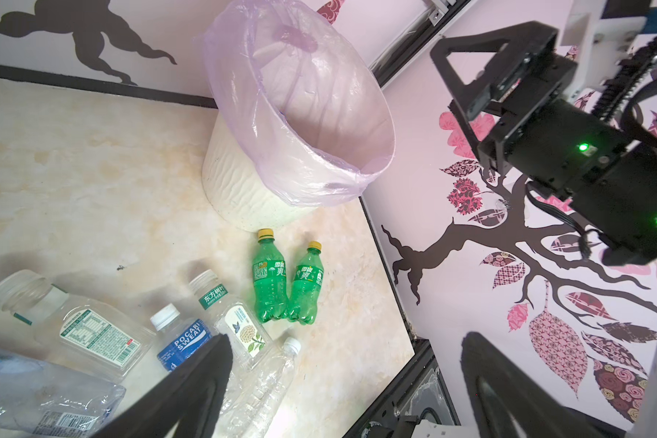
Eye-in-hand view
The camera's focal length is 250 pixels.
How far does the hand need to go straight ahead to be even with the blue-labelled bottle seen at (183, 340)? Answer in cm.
16.4 cm

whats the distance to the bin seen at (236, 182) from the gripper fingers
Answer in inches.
13.5 in

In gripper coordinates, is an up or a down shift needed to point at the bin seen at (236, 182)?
down

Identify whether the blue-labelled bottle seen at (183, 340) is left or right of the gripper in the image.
left

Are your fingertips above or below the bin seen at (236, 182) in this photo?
below

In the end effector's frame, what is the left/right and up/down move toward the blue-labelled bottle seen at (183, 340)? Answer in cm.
left 21.7 cm, down 21.2 cm

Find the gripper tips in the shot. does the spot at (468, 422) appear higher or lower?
lower

